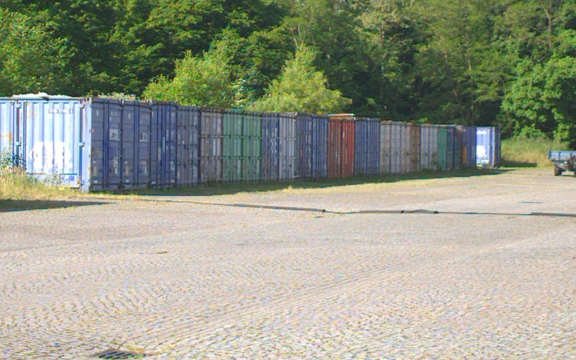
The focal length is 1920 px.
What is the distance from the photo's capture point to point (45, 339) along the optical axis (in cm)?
1527

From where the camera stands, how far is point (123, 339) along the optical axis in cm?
1573

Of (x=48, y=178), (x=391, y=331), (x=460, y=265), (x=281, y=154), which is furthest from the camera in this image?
(x=281, y=154)

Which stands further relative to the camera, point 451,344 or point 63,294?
point 63,294

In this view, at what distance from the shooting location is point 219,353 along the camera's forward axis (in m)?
14.8

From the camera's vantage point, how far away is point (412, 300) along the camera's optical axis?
65.4 feet

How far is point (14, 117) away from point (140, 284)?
31526 mm

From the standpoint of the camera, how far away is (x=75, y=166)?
51352 mm

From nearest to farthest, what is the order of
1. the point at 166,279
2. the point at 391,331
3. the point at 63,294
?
the point at 391,331 → the point at 63,294 → the point at 166,279

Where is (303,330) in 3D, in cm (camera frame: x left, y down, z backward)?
(-13, 129, -1666)

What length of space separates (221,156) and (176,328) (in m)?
44.7

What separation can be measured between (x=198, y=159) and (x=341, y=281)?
121 ft

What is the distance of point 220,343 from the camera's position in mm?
15545

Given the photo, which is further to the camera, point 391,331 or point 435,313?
point 435,313

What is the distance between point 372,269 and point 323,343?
933 cm

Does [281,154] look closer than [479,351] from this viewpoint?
No

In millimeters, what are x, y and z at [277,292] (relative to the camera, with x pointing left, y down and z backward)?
(114, 1198, -20630)

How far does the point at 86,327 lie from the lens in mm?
16339

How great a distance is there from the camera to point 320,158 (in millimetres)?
73899

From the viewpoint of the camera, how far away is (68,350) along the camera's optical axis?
14756 mm

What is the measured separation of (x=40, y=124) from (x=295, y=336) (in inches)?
1434

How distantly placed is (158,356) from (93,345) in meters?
0.54

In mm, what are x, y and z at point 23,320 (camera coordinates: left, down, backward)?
(2301, 1214, -16653)
